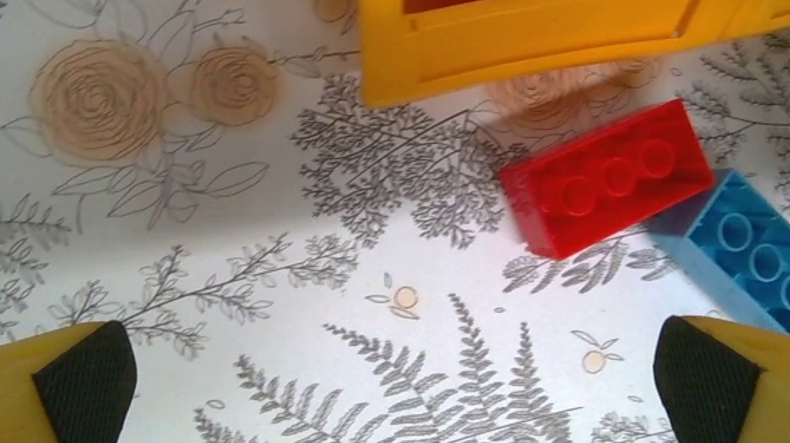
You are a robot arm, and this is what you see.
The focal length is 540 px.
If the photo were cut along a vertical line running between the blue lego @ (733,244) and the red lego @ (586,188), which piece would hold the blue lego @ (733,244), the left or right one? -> right
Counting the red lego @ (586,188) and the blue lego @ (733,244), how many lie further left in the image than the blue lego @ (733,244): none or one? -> one
